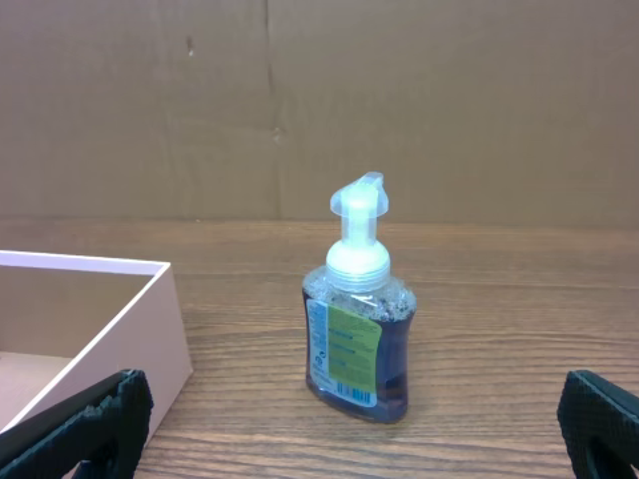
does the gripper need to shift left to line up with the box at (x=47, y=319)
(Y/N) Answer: Y
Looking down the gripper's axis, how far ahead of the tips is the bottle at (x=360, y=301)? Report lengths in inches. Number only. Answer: 6.4
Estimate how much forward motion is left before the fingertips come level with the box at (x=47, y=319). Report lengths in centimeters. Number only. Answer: 21.5
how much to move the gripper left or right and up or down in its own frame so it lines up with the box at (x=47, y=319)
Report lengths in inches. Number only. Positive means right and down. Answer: (-9.7, 5.3)
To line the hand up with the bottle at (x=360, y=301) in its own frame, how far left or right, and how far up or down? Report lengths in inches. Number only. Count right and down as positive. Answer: (0.2, 3.2)
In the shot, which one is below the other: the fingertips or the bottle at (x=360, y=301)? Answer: the fingertips
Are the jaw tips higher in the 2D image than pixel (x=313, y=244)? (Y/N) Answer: N
